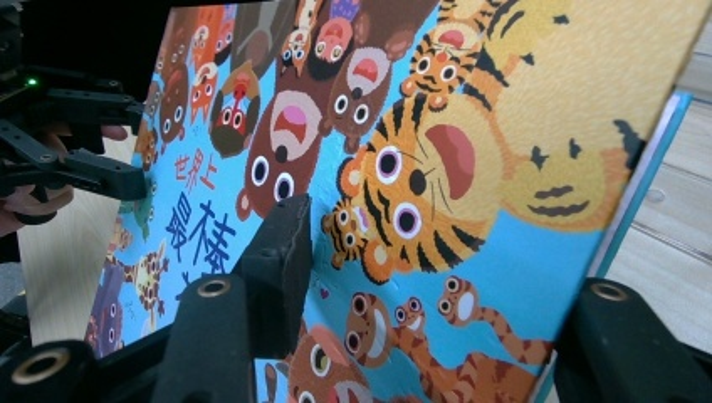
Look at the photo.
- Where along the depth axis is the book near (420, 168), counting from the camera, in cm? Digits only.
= 8.2
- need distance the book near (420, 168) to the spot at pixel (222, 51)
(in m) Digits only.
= 0.137
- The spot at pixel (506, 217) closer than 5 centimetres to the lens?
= no
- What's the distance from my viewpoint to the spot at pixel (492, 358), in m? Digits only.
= 0.070
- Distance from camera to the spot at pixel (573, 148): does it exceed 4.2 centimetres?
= yes
